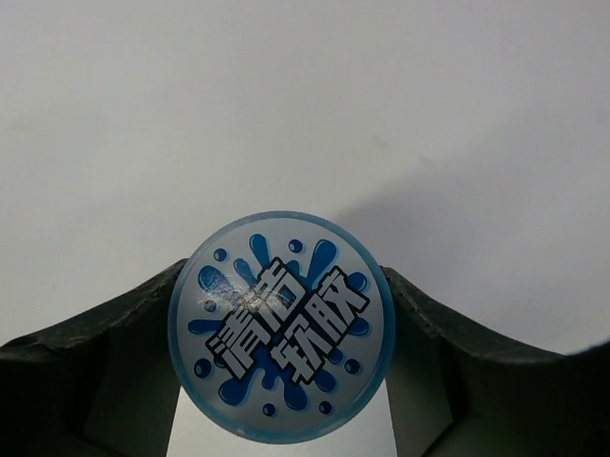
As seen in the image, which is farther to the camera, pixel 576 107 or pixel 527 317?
pixel 576 107

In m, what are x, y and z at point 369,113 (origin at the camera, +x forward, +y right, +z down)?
(0.314, 0.050, -0.090)

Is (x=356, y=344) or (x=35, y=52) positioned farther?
(x=35, y=52)

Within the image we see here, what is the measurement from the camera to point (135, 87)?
314 mm

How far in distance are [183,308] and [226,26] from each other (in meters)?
0.29

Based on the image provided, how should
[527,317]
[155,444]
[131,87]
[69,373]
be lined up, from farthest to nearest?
[131,87] → [527,317] → [155,444] → [69,373]

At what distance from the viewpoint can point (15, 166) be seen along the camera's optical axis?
0.991ft

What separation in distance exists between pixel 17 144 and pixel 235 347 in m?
0.30

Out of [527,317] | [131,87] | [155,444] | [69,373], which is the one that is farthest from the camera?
[131,87]

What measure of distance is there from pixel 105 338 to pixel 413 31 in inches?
13.09

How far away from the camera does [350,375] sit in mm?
105

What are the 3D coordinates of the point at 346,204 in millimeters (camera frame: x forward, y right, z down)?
(302, 31, -18)

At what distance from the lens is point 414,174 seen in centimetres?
30.7

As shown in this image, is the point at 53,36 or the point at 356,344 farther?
the point at 53,36

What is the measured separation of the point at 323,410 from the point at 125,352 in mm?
51

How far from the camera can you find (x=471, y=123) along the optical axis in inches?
12.35

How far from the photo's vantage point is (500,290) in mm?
294

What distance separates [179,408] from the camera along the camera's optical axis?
0.28m

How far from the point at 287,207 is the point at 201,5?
184 millimetres

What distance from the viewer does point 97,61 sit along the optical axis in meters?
0.32

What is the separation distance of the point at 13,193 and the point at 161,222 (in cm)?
11.6

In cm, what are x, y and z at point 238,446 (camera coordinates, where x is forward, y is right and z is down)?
(27.5, -4.6, 15.1)

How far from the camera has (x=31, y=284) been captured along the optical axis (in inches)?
11.39
